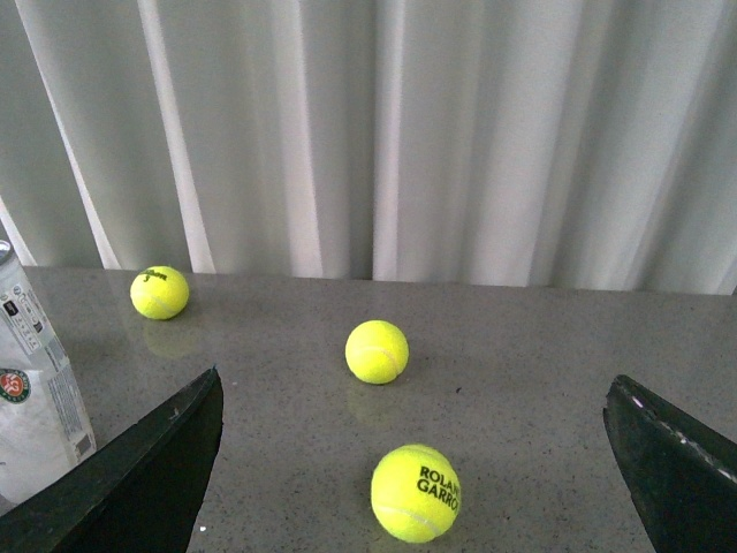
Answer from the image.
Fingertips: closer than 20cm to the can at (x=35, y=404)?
no

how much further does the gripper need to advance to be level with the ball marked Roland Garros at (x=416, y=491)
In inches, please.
5.0in

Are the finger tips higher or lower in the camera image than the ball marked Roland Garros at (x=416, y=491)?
higher

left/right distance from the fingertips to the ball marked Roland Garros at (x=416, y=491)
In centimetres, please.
right: 2.5cm

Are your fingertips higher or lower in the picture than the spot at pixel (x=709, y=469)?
higher

